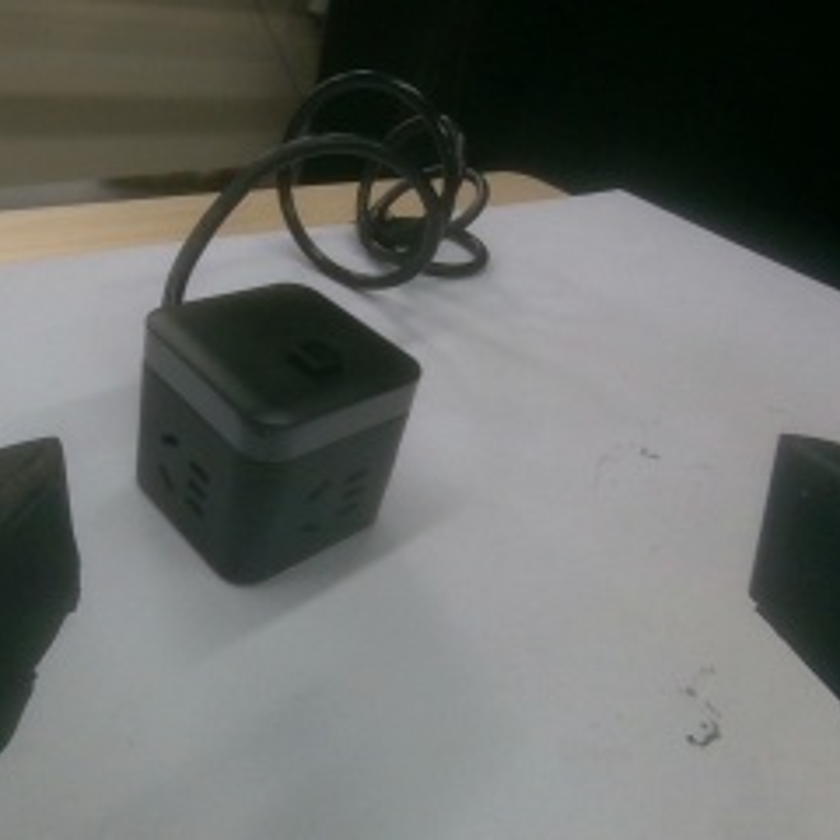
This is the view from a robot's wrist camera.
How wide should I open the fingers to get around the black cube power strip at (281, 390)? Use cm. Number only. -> 7.2
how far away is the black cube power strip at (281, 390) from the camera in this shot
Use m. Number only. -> 0.186
